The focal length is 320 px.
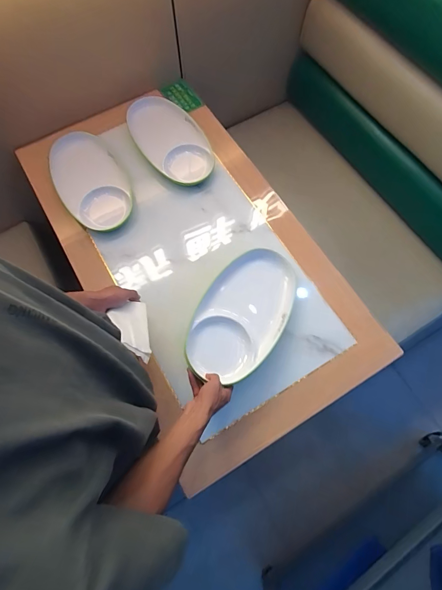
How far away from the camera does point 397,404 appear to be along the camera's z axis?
1.39m

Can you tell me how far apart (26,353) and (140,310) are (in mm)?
457

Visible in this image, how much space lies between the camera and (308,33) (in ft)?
3.77

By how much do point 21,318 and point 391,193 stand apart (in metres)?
1.23

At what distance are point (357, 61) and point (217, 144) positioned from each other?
1.880 feet

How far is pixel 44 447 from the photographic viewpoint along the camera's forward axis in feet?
0.70

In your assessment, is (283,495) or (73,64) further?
(283,495)

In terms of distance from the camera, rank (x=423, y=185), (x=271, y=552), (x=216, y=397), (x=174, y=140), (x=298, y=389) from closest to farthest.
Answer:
(x=216, y=397)
(x=298, y=389)
(x=174, y=140)
(x=423, y=185)
(x=271, y=552)

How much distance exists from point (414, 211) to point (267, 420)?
0.88 m

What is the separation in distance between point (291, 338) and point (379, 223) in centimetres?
68.7

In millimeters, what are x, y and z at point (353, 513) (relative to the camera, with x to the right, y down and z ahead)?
(493, 813, 1207)

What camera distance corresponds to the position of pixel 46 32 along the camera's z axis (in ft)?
3.34

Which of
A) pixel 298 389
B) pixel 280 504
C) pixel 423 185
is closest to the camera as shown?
pixel 298 389

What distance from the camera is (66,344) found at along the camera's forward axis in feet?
1.06

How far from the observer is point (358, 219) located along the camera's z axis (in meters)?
1.26

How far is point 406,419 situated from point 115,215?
1.35m

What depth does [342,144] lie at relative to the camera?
48.78 inches

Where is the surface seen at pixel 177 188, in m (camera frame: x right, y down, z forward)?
(-0.127, -0.311, 0.947)

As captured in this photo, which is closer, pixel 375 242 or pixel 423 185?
pixel 423 185

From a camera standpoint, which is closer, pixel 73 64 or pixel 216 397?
pixel 216 397

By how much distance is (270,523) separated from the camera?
49.98 inches

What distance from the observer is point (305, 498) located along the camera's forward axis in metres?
1.31

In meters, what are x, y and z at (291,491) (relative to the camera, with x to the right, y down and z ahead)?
(0.293, 0.812, 1.343)
